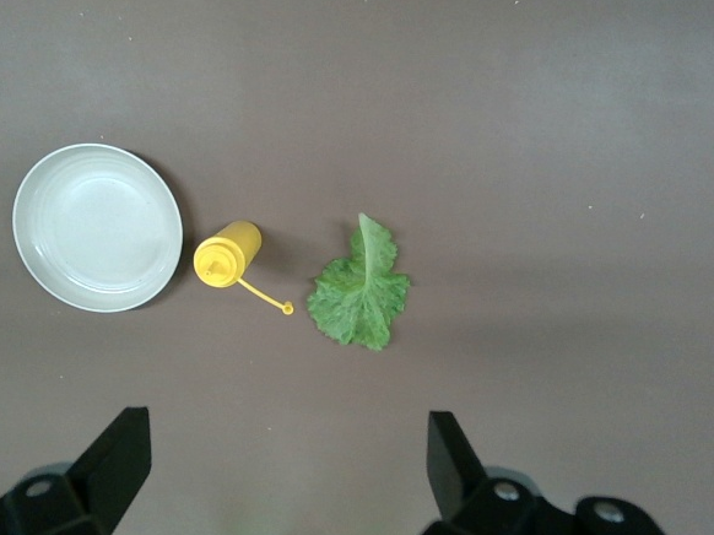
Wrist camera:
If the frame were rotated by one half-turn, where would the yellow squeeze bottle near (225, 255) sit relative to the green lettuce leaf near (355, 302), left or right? Right.
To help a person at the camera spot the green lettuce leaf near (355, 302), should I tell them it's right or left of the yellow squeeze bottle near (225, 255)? Right.
